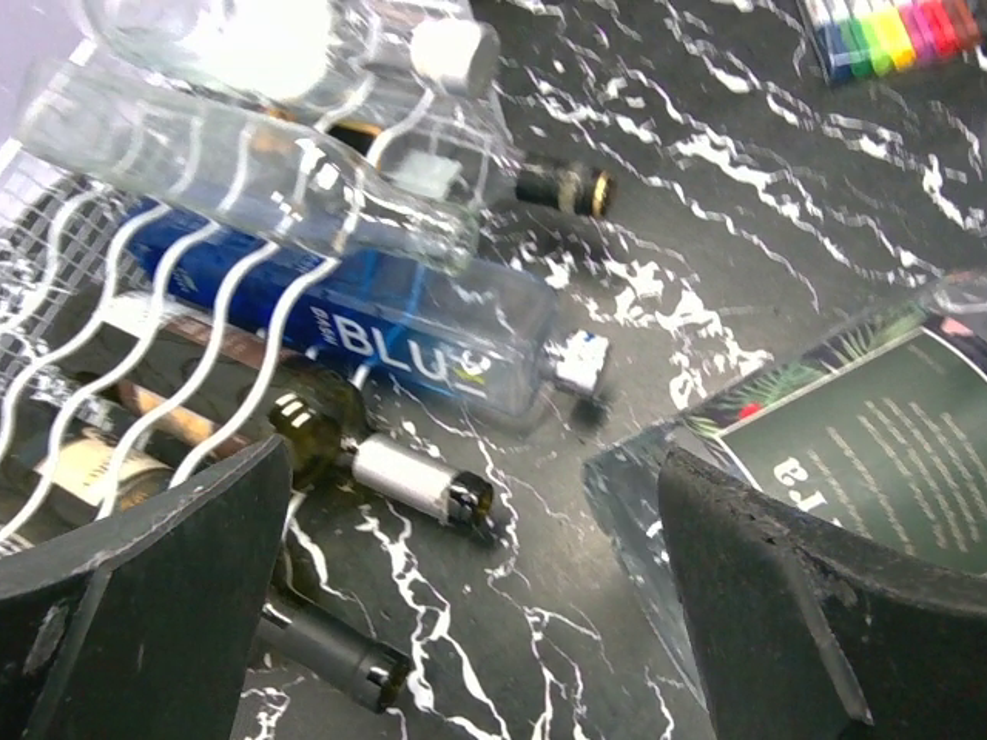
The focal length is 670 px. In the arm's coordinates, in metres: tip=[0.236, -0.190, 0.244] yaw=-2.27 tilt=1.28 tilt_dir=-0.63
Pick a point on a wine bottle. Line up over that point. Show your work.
Wine bottle: at (272, 50)
Spot straight below the gripper: (565, 572)
Gap right in the picture ≈ -0.136 m
Gap up in the picture ≈ 0.266 m
Picture right, in the arm's axes = (cos(yaw), sin(yaw)) = (cos(-2.27), sin(-2.27)) = (-0.644, -0.765)
Picture up, in the arm's axes = (-sin(yaw), cos(yaw)) = (0.765, -0.644)
Move = gap right × picture right + gap up × picture up = -0.136 × (-0.644, -0.765) + 0.266 × (0.765, -0.644) = (0.291, -0.067) m
New position = tip + move = (0.236, -0.190) + (0.291, -0.067) = (0.527, -0.257) m
Length of the move = √(0.291² + (-0.067)²) = 0.299 m
Lined up already (within 0.02 m)? 0.299 ≥ 0.02, so no
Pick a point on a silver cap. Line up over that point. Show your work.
Silver cap: at (580, 353)
Spot straight below the gripper: (565, 572)
Gap right in the picture ≈ 0.018 m
Gap up in the picture ≈ 0.101 m
Picture right, in the arm's axes = (cos(yaw), sin(yaw)) = (cos(-2.27), sin(-2.27)) = (-0.644, -0.765)
Picture up, in the arm's axes = (-sin(yaw), cos(yaw)) = (0.765, -0.644)
Move = gap right × picture right + gap up × picture up = 0.018 × (-0.644, -0.765) + 0.101 × (0.765, -0.644) = (0.066, -0.079) m
New position = tip + move = (0.236, -0.190) + (0.066, -0.079) = (0.302, -0.269) m
Length of the move = √(0.066² + (-0.079)²) = 0.103 m
Lined up already (within 0.02 m)? 0.103 ≥ 0.02, so no
